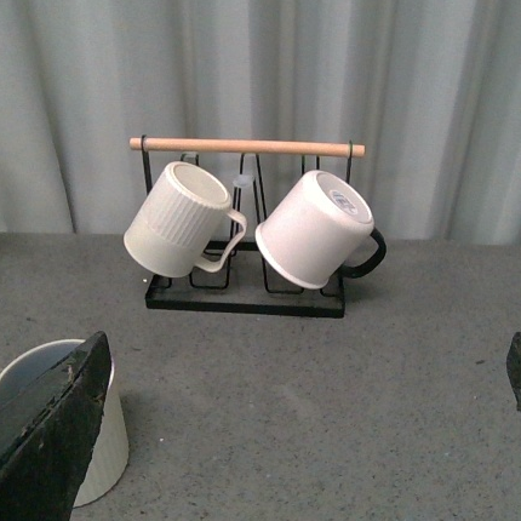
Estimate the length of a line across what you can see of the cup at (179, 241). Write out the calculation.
True span ≈ 11.4 cm
Edges: (159, 274), (217, 180)
Span in the image = √((217 − 159)² + (274 − 180)²) = 110 px
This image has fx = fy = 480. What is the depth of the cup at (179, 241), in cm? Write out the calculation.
Depth = focal length × true span ÷ span in the image = 480 × 11.4 ÷ 110 = 49.7 cm
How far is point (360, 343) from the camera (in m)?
0.50
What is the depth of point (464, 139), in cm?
64.4
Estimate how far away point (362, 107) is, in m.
0.62
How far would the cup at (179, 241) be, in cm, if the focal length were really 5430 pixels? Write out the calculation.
Depth = focal length × true span ÷ span in the image = 5430 × 11.4 ÷ 110 = 562.7 cm
